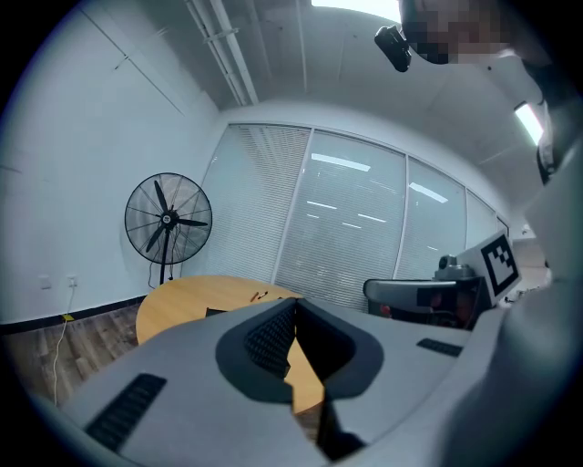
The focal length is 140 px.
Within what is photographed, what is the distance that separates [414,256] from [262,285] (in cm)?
148.0

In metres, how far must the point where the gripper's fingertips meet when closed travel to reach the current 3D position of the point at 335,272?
1.168

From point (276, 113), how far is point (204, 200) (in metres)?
1.373

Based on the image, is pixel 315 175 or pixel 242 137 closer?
pixel 315 175

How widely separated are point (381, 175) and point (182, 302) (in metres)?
1.846

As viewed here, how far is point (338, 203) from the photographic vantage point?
1.238m

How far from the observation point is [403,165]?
1225 millimetres

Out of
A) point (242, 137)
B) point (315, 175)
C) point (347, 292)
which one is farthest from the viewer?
point (242, 137)

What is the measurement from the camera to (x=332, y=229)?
121.9 cm

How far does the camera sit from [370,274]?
114.8 centimetres

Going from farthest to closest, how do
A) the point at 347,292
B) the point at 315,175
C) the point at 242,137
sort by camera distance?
the point at 242,137 > the point at 315,175 > the point at 347,292

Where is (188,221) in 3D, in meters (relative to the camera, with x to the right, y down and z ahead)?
(-0.940, -0.100, 1.041)

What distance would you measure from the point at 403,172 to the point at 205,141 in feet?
7.887

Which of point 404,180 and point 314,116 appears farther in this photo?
point 314,116

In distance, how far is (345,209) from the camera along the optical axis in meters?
1.228

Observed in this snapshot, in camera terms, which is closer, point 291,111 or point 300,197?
point 300,197

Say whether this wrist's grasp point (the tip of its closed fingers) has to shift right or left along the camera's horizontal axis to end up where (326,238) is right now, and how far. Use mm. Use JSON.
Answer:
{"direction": "right", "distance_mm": 284}

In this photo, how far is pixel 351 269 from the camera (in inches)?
46.01

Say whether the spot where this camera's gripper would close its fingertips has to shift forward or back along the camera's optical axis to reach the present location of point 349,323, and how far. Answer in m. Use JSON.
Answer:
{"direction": "back", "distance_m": 0.046}

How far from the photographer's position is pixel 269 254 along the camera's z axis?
124.4 cm

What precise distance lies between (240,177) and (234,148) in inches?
17.09

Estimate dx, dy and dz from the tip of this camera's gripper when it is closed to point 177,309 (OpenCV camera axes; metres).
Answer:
(-0.494, 0.269, 0.314)

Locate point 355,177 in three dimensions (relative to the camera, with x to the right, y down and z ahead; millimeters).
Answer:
(615, -550, 1252)

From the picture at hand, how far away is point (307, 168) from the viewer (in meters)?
1.298

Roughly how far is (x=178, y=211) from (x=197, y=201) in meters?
0.195

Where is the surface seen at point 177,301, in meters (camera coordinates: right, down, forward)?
(-0.529, 0.313, 0.471)

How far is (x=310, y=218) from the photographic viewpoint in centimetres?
124.5
